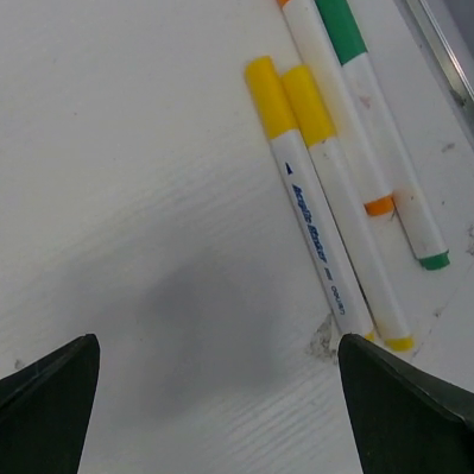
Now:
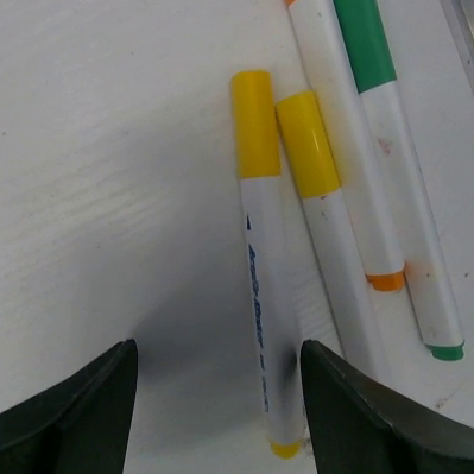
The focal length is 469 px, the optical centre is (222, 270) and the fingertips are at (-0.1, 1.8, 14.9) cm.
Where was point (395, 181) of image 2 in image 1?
[376, 127]
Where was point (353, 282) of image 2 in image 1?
[354, 207]
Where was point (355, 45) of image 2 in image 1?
[334, 30]
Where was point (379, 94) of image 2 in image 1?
[356, 63]
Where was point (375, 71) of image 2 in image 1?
[351, 47]
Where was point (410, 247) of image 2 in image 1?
[395, 178]
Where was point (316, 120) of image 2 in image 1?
[311, 85]
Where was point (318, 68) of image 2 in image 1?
[309, 49]
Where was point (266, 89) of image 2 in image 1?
[273, 69]
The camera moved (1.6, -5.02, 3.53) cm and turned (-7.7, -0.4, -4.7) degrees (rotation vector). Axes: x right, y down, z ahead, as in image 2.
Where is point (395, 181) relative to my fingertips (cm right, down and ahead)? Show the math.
In image 1: (376, 127)
Lens distortion: small
With the camera's turn undone = (376, 127) rotated by (7.7, 0.4, 4.7) degrees = (402, 69)
Disparity in y = 69 − 181 = -112 px
Pixels from centre = 69 − 270 = -201 px
Depth = (focal length × move down − pixels from centre × move ahead) / disparity = (469 × (-5.02) − (-201) × 3.53) / (-112) = (-2354.38 − (-709.53)) / (-112) = -1644.85 / (-112) = 14.7 cm
Right of the camera = (x − centre x) × depth / focal length = (395 − 222) × 14.7 / 469 = 5.4 cm
Down from the camera = (y − centre y) × depth / focal length = (181 − 270) × 14.7 / 469 = -2.8 cm
From the fingertips = (right, down, depth) − fingertips = (5.4, -2.8, 14.7) − (-0.1, 1.8, 14.9) = (5.5, -4.6, -0.2) cm
Between the fingers? no
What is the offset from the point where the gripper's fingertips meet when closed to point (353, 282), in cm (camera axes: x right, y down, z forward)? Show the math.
In image 1: (354, 207)
Lens distortion: small
With the camera's turn undone = (354, 207) rotated by (7.7, 0.4, 4.7) degrees = (369, 153)
Disparity in y = 153 − 282 = -129 px
Pixels from centre = 153 − 270 = -117 px
Depth = (focal length × move down − pixels from centre × move ahead) / disparity = (469 × (-5.02) − (-117) × 3.53) / (-129) = (-2354.38 − (-413.01)) / (-129) = -1941.37 / (-129) = 15.0 cm
Right of the camera = (x − centre x) × depth / focal length = (353 − 222) × 15.0 / 469 = 4.2 cm
Down from the camera = (y − centre y) × depth / focal length = (282 − 270) × 15.0 / 469 = 0.4 cm
From the fingertips = (right, down, depth) − fingertips = (4.2, 0.4, 15.0) − (-0.1, 1.8, 14.9) = (4.3, -1.4, 0.1) cm
Between the fingers? maybe
